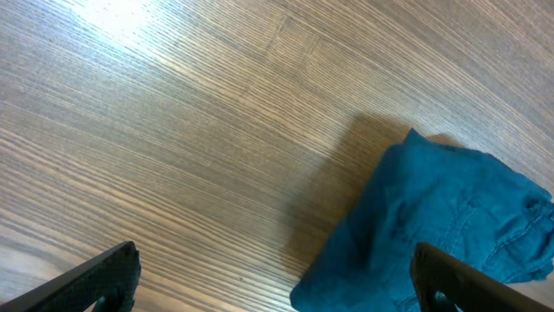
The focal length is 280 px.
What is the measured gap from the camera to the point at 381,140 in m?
0.312

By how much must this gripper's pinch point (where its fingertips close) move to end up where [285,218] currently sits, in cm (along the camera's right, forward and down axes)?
(1.0, 22.9, 3.8)

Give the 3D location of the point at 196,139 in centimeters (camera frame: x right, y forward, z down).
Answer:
(-8.3, 28.6, -1.7)

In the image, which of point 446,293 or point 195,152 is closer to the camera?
point 446,293

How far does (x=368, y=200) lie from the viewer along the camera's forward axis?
285 millimetres

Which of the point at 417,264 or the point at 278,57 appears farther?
the point at 278,57

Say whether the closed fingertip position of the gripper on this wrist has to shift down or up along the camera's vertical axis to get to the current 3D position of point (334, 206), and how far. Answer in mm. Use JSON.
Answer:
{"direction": "down", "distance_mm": 25}

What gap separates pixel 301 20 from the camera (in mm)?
267

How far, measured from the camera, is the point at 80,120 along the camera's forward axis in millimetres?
268

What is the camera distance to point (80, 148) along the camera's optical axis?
275 mm

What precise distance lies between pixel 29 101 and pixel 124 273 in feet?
0.868

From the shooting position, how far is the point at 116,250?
0.084m

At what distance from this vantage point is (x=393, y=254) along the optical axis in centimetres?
28.0

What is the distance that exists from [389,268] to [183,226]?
0.223 meters

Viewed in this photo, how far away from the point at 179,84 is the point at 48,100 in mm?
121

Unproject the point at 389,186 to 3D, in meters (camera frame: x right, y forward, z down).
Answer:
(0.107, 0.269, 0.029)

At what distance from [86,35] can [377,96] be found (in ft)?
0.933

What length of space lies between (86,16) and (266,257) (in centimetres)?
30.3

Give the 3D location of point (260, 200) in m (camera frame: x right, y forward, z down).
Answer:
(-0.019, 0.314, 0.049)

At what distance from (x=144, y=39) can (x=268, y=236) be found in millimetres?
240

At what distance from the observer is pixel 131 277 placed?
9.1 centimetres

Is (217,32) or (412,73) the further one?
(412,73)

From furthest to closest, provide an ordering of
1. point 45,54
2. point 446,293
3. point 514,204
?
point 514,204 → point 45,54 → point 446,293

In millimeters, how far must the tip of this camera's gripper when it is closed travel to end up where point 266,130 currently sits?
207

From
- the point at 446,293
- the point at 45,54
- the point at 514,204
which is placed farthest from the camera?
the point at 514,204

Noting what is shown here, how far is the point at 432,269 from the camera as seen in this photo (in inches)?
3.28

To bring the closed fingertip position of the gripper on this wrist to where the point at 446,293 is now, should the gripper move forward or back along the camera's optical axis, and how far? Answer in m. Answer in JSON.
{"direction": "back", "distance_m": 0.018}
